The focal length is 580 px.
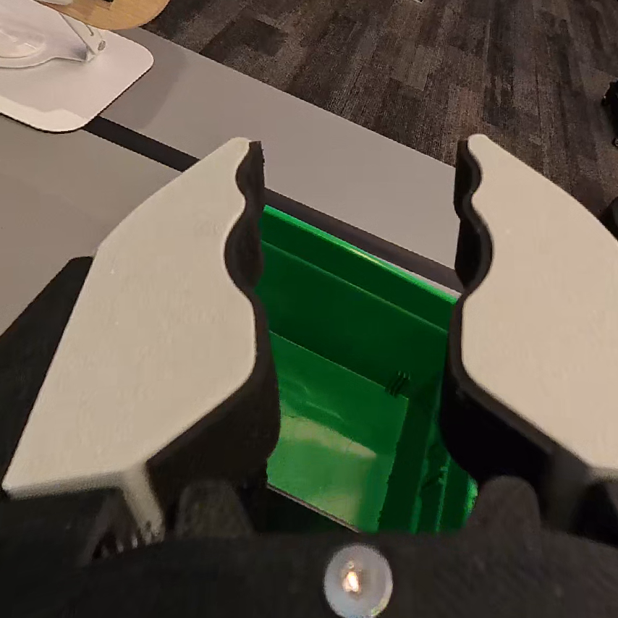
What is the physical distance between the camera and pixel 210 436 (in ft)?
0.244

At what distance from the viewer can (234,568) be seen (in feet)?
0.192

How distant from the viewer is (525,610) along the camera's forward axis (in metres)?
0.054

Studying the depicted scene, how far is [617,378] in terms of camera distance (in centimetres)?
7.3

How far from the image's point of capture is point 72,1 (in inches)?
15.19

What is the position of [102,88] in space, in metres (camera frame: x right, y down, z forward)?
(-0.192, -0.209, 0.532)

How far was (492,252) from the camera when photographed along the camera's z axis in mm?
91

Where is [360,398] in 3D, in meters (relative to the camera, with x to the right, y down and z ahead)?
(0.039, 0.057, 0.436)

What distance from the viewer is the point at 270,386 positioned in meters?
0.081

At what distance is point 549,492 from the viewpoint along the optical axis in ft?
0.227

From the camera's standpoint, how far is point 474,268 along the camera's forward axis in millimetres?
100

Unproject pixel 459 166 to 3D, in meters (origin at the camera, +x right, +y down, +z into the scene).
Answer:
(0.032, -0.030, 0.117)

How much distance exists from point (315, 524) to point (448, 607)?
10.64 inches
